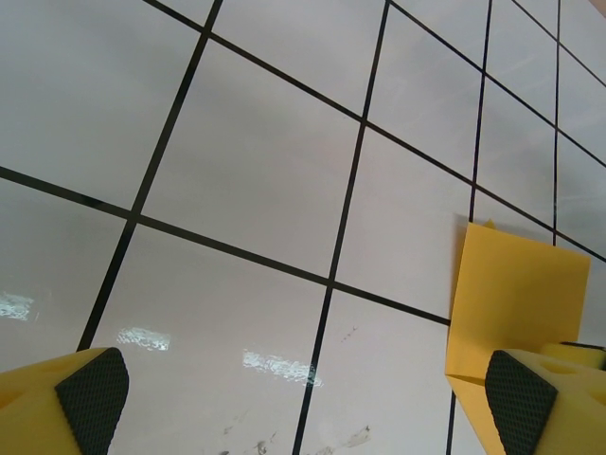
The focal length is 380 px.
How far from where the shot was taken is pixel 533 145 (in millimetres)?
311

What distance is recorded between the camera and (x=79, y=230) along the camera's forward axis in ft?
0.475

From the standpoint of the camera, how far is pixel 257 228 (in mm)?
180

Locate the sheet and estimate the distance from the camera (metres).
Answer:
[516, 294], 0.253 metres

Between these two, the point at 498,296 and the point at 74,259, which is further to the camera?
the point at 498,296

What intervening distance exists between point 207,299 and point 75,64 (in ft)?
0.369

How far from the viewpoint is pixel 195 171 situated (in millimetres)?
171

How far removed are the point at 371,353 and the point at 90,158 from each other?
6.41 inches

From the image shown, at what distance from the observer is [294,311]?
0.183m

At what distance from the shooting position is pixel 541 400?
0.241 feet

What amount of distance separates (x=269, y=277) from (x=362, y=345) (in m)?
0.064

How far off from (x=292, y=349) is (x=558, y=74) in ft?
1.203

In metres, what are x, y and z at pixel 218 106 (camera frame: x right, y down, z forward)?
(-0.040, -0.060, 0.182)

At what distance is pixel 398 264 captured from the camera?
0.718 ft

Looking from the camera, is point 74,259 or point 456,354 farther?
point 456,354

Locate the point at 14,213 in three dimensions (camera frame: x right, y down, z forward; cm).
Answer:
(-10.5, -0.6, 13.6)

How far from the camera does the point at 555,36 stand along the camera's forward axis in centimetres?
36.3
